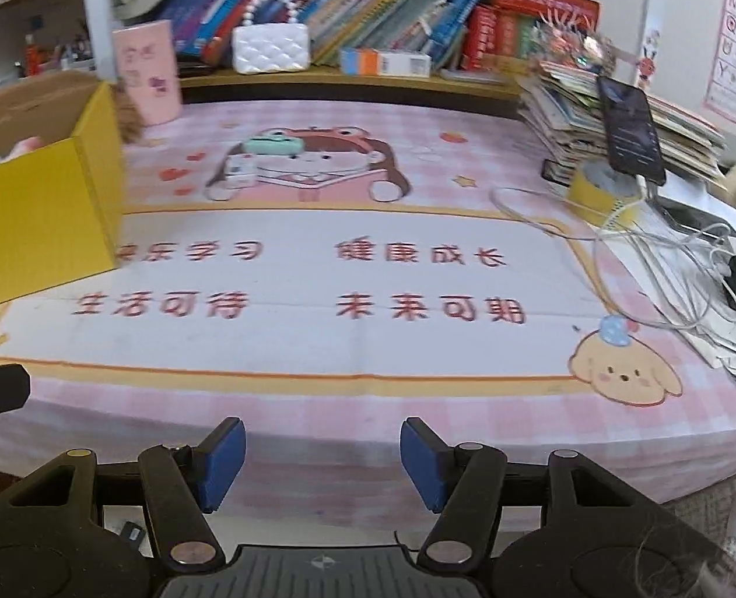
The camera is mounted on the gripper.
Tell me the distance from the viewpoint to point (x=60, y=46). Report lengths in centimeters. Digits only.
69.4
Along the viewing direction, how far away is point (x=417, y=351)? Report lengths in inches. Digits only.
10.7
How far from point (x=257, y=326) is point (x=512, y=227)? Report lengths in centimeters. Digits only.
25.7
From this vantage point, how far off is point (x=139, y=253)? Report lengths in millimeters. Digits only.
327
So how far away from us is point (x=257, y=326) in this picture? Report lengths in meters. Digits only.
0.278
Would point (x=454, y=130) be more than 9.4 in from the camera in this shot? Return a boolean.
True
